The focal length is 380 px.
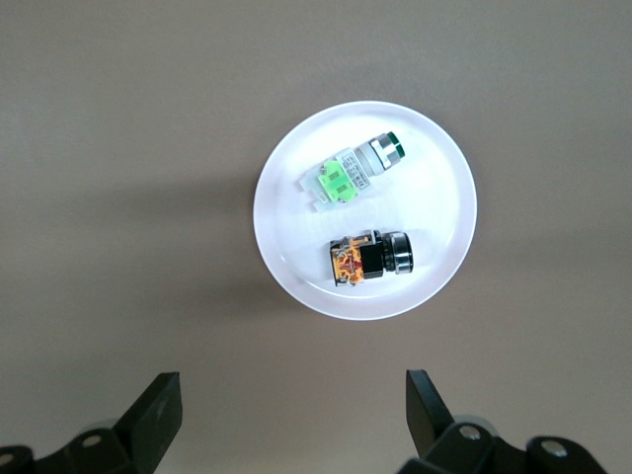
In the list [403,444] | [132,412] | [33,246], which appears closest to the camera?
[132,412]

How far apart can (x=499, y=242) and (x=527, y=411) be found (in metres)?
0.187

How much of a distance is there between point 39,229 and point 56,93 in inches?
4.69

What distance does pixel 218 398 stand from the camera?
1.252ft

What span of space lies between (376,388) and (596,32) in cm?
35.9

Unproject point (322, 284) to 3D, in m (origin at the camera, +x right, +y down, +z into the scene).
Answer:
(0.004, 0.042, 0.346)

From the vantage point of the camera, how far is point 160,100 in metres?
0.308

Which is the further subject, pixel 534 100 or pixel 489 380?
pixel 489 380

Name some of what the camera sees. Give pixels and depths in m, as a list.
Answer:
- plate (435, 197): 0.327 m

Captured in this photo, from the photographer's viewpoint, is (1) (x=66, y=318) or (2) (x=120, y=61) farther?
(1) (x=66, y=318)

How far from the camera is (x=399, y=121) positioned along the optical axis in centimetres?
30.5

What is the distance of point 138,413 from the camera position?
0.118m

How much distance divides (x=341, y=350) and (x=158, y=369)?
0.180 meters

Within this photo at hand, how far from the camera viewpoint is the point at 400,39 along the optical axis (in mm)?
297

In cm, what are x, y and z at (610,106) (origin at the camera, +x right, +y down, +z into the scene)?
(24.0, -10.9, 31.1)

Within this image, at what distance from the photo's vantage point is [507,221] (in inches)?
13.23

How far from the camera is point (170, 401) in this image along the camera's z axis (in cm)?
14.0

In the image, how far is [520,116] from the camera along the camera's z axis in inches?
12.31
